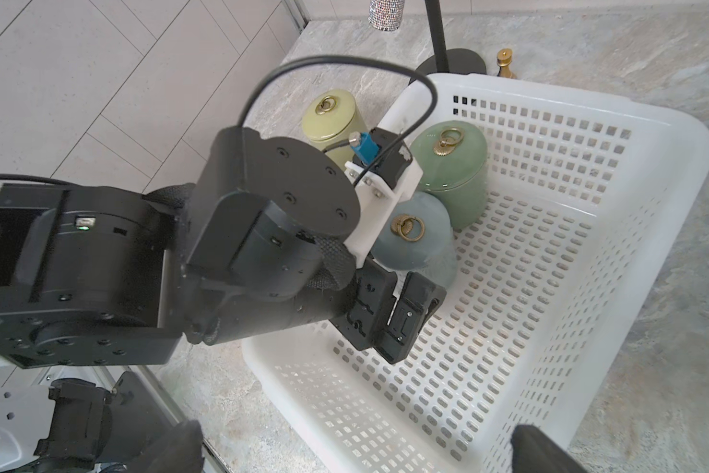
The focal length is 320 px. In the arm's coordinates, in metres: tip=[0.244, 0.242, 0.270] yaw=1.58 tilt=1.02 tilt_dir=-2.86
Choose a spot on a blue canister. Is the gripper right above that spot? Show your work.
Blue canister: pixel (414, 244)
Spot straight below the gripper: (467, 440)
Offset right in the picture ≈ -0.013 m
Offset up in the picture ≈ 0.147 m
Picture right, in the arm's axes = (cos(yaw), sin(yaw)) = (cos(1.58), sin(1.58)) = (-0.009, 1.000)
Picture up, in the arm's axes = (-sin(yaw), cos(yaw)) = (-1.000, -0.009)
Move = offset right × picture right + offset up × picture up = -0.013 × (-0.009, 1.000) + 0.147 × (-1.000, -0.009) = (-0.147, -0.014) m
Target = tip + move = (0.244, 0.242) + (-0.147, -0.014) = (0.097, 0.228) m
Distance to move = √((-0.147)² + (-0.014)²) = 0.148 m
Lined up (within 0.02 m)? 0.148 ≥ 0.02, so no
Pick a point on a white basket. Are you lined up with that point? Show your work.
White basket: pixel (600, 164)
Spot straight below the gripper: (467, 440)
Offset right in the picture ≈ 0.159 m
Offset up in the picture ≈ 0.212 m
Picture right, in the arm's axes = (cos(yaw), sin(yaw)) = (cos(1.58), sin(1.58)) = (-0.009, 1.000)
Picture up, in the arm's axes = (-sin(yaw), cos(yaw)) = (-1.000, -0.009)
Move = offset right × picture right + offset up × picture up = 0.159 × (-0.009, 1.000) + 0.212 × (-1.000, -0.009) = (-0.213, 0.157) m
Target = tip + move = (0.244, 0.242) + (-0.213, 0.157) = (0.031, 0.399) m
Distance to move = √((-0.213)² + 0.157²) = 0.265 m
Lined up (within 0.02 m)? 0.265 ≥ 0.02, so no
